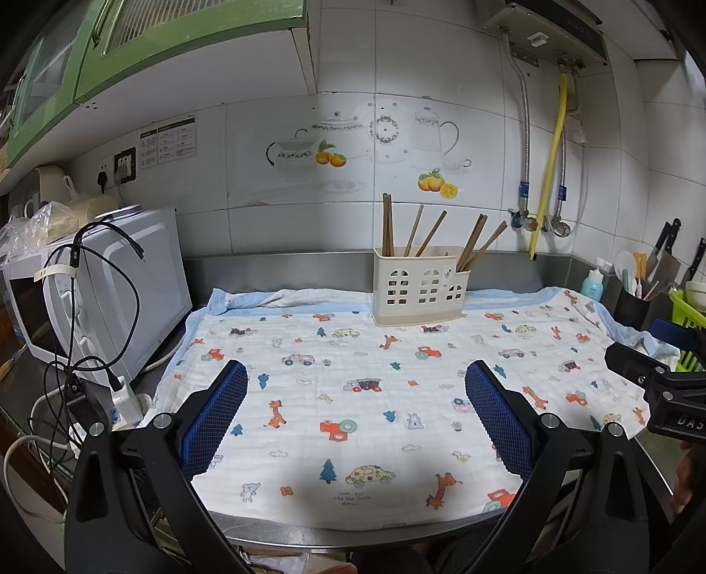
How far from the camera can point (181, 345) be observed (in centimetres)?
42.8

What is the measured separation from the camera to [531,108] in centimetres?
49.6

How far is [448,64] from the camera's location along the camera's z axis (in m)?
0.454

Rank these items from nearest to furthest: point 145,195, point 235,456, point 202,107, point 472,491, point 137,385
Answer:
point 472,491 < point 235,456 < point 137,385 < point 202,107 < point 145,195

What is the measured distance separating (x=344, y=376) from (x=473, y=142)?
577 millimetres

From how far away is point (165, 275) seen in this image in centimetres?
43.7

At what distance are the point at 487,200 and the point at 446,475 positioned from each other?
1.970 feet

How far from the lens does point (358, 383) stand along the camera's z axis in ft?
1.257

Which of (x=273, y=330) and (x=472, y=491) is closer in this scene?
(x=472, y=491)

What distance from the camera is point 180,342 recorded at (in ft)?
1.460

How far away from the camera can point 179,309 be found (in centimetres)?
49.4

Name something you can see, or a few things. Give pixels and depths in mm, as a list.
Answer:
- white cloth (353, 397): 355 mm

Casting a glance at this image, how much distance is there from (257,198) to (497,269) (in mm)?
612

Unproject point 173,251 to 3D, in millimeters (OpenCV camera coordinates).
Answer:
(-379, -70, 467)

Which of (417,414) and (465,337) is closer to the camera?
(417,414)

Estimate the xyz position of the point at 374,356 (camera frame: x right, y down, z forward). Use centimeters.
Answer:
(3.0, 11.7, 44.1)

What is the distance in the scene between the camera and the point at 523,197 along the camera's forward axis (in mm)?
566

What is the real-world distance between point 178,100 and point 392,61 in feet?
1.508
